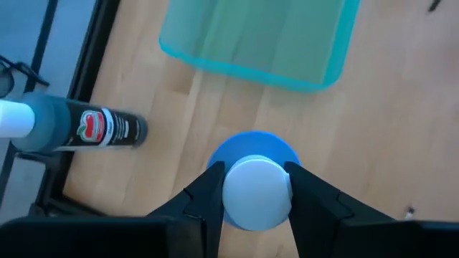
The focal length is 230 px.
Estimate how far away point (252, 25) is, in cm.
29.3
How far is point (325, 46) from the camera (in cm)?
27.4
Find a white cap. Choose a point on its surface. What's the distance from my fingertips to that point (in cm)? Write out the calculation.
Where the fingertips would meet: at (253, 172), depth ≈ 11.0 cm
White cap: at (16, 112), depth ≈ 16.9 cm
Forward = object depth − fingertip depth = 16.9 − 11.0 = 5.9 cm
Right of the fingertips ≈ -16.8 cm
Down from the fingertips ≈ -3.3 cm
Straight-line distance = √(forward² + right² + down²) = √(5.9² + (-16.8)² + (-3.3)²) = 18.1 cm
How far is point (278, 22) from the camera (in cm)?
28.7
